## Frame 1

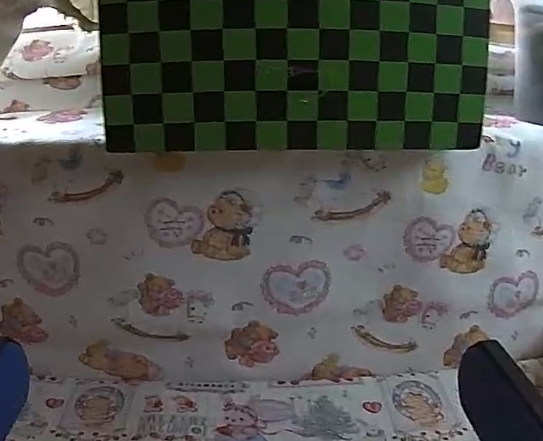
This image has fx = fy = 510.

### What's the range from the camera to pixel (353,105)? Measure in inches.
8.4

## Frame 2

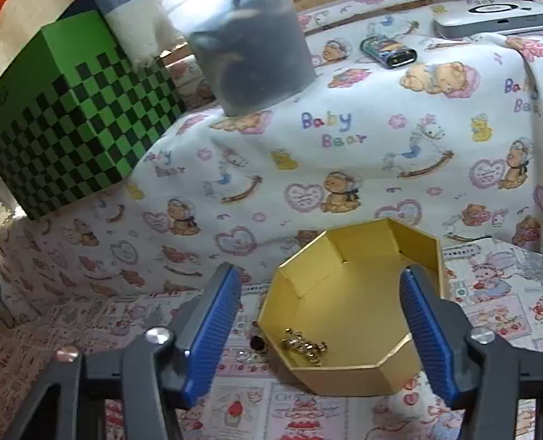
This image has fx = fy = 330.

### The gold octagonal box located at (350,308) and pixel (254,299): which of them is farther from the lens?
pixel (254,299)

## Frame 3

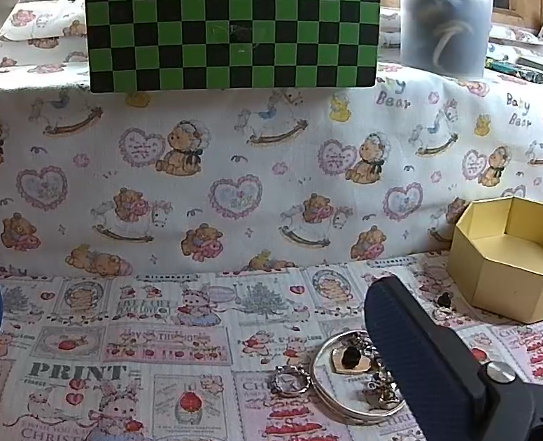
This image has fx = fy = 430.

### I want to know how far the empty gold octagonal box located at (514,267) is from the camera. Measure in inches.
10.3

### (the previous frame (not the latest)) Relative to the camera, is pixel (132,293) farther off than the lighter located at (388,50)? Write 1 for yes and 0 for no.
1

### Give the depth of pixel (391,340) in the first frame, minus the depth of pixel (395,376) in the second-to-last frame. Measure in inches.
5.2

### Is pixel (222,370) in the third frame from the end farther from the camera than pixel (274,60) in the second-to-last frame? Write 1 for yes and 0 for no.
1

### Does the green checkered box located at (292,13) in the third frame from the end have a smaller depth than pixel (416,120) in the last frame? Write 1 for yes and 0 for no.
1

